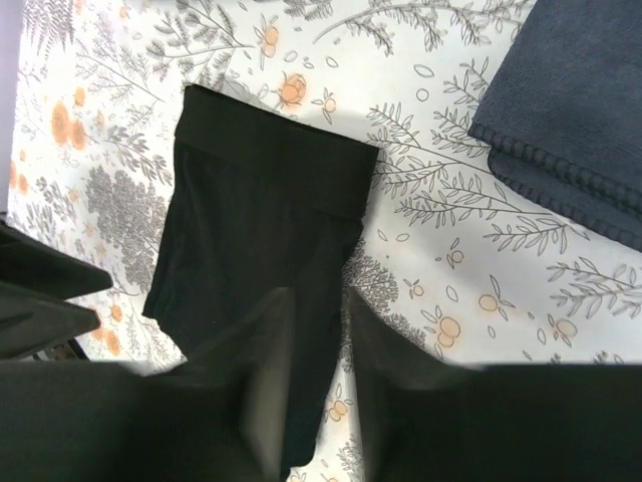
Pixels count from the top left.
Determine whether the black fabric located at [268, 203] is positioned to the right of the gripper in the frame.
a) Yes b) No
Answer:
b) No
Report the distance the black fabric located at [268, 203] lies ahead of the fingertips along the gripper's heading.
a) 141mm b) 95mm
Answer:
b) 95mm
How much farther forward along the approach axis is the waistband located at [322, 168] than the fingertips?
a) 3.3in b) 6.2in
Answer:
a) 3.3in
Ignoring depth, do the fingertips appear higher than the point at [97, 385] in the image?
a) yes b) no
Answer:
a) yes
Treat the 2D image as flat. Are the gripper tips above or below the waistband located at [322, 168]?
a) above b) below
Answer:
b) below
